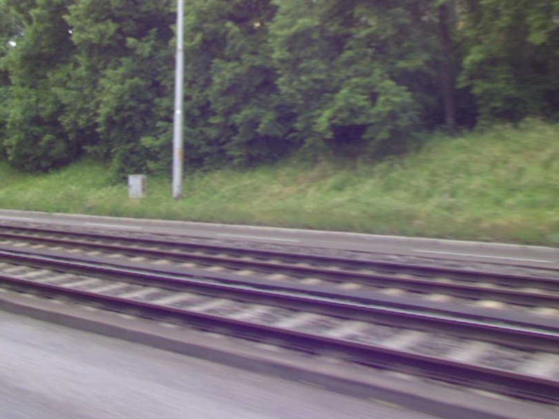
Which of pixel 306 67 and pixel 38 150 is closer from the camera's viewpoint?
pixel 306 67

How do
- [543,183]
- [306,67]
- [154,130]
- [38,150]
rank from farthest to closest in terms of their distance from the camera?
[38,150] > [154,130] > [306,67] > [543,183]

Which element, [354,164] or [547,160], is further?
[354,164]

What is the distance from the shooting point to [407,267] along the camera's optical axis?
36.3 ft

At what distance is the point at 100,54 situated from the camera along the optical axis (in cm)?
3365

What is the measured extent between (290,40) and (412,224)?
352 inches

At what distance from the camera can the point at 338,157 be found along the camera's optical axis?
2642 cm

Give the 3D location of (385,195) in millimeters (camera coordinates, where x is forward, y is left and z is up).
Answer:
(22485, -3438, 472)

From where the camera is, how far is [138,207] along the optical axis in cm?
2818

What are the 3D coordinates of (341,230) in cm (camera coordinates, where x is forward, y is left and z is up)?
(2148, -190, -59)

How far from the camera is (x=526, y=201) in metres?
19.4

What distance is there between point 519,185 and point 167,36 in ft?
66.5

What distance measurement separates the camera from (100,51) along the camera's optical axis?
1326 inches

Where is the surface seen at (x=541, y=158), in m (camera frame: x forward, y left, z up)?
(21.19, -7.95, 1.53)

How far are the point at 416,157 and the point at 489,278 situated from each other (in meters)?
14.5

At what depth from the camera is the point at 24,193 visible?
34.9 metres

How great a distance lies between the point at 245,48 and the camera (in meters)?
29.0

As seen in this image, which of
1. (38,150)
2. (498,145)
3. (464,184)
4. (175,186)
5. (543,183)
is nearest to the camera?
(543,183)

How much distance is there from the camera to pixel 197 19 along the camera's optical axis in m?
31.0

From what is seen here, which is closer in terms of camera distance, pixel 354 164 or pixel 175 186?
pixel 354 164

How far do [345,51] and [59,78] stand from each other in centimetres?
1690

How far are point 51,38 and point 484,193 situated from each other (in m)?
26.9

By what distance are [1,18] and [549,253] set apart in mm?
38011
